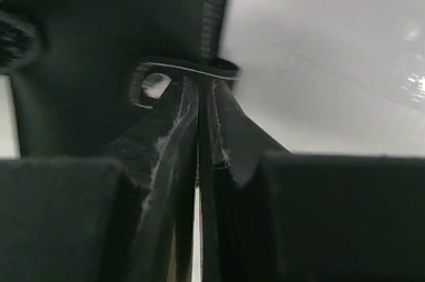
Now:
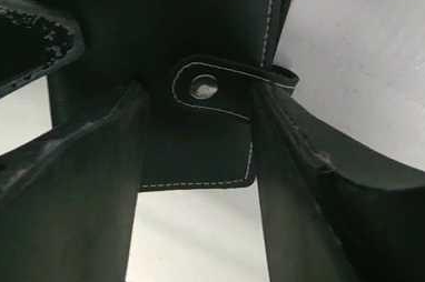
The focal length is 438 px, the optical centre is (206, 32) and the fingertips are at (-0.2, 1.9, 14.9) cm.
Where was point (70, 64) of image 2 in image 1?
[30, 64]
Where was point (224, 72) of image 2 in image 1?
[172, 70]
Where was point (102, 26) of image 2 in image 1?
[59, 28]
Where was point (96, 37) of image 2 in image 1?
[53, 38]
